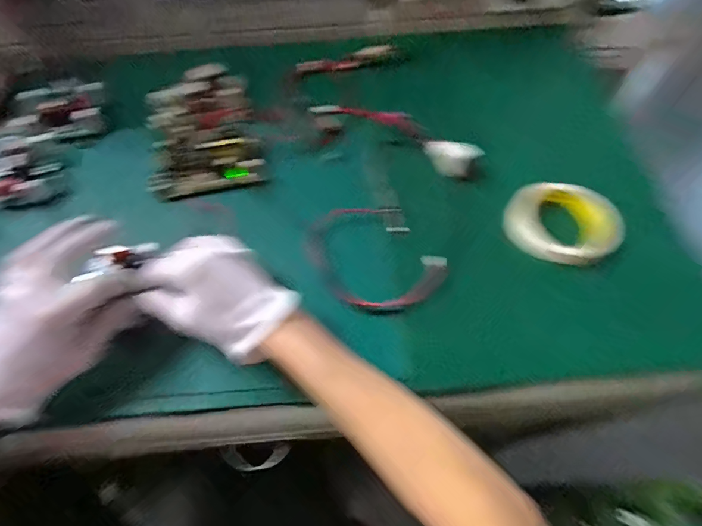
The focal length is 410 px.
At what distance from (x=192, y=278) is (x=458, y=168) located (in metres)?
0.325

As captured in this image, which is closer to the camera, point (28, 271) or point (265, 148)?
point (28, 271)

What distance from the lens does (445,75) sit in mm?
712

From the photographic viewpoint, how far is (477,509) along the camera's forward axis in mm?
301

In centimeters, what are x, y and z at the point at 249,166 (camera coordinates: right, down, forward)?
(-12.2, -11.5, 48.8)

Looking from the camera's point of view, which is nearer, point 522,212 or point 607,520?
point 522,212

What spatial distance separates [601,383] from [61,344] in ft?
1.635

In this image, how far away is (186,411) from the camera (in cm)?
38.1

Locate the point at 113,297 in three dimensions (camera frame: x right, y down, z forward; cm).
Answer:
(-21.4, 3.1, 36.0)

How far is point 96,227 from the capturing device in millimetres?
361

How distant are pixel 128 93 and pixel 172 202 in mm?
250

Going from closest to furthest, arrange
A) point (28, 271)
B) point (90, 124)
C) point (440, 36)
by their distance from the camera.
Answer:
point (28, 271) → point (90, 124) → point (440, 36)

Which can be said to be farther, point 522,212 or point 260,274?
point 522,212

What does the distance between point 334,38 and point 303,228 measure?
13.31 inches

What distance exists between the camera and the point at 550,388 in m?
0.405

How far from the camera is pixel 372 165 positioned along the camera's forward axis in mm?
526

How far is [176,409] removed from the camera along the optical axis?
381mm

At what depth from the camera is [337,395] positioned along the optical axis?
343 millimetres

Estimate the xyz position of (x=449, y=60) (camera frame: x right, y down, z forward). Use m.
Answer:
(0.161, -0.336, 0.695)

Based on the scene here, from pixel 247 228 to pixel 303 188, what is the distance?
0.082 metres

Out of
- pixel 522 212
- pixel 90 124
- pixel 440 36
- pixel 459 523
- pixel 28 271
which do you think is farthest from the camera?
pixel 440 36

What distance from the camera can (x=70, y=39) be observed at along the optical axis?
68.0 cm

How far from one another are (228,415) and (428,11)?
61.0 cm
